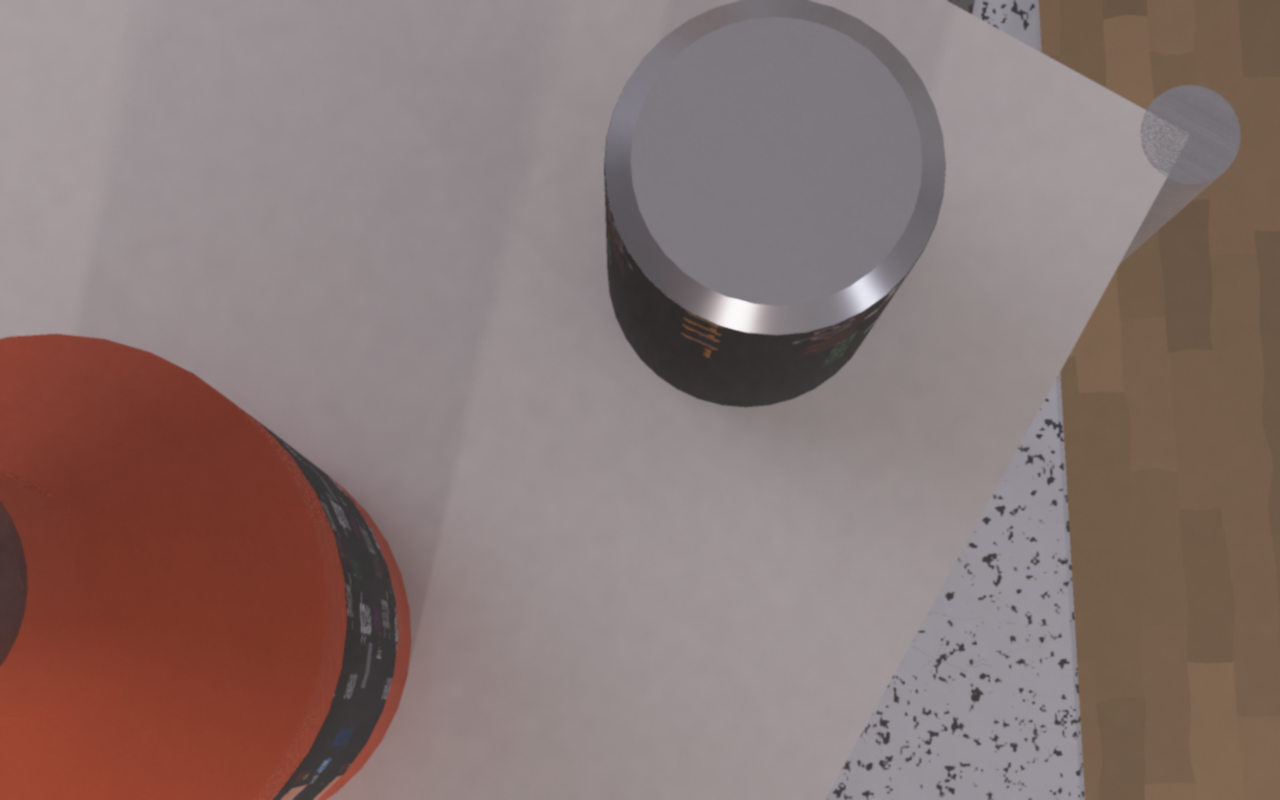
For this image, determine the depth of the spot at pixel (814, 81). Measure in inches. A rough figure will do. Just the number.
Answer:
20
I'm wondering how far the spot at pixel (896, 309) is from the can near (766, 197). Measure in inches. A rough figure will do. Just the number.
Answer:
5
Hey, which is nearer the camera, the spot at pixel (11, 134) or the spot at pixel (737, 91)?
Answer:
spot at pixel (737, 91)
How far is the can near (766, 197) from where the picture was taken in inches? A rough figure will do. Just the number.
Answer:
20
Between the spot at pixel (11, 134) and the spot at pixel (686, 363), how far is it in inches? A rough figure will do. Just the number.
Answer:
6
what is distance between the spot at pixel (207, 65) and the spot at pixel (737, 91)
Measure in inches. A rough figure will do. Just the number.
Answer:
7
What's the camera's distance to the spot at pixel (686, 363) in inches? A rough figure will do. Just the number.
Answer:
23
